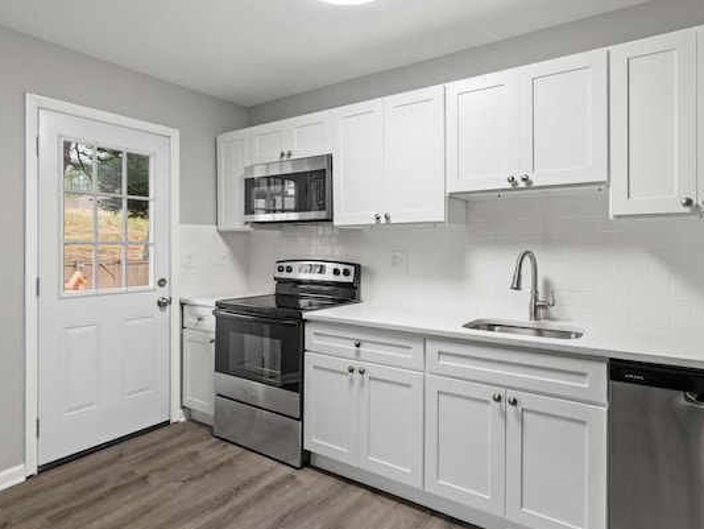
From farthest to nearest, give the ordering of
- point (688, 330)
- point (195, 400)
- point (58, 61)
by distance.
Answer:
point (195, 400)
point (58, 61)
point (688, 330)

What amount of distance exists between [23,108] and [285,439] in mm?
2347

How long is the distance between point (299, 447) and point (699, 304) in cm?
214

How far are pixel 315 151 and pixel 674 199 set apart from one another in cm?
199

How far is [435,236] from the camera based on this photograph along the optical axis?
285 centimetres

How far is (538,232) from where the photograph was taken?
2.47m

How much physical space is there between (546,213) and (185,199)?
248 centimetres

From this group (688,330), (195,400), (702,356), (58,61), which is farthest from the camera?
(195,400)

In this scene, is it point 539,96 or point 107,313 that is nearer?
point 539,96

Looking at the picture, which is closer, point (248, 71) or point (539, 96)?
point (539, 96)

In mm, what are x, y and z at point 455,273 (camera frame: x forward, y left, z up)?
(2765, -626, -54)

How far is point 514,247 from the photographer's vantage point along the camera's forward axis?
254 centimetres

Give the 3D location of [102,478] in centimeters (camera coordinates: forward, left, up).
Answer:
(257, 137, -117)

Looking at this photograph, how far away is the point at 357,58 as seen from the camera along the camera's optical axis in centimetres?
286

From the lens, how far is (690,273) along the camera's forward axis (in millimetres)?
2068

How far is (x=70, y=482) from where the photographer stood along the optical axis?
2530mm

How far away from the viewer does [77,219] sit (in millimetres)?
2786

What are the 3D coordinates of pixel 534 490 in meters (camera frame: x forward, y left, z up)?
(1.90, -0.75, -0.93)

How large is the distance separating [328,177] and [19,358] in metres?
2.00

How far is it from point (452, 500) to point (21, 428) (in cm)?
230

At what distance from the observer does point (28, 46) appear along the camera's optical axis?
2.53 metres

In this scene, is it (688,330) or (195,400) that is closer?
(688,330)

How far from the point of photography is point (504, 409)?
1966mm
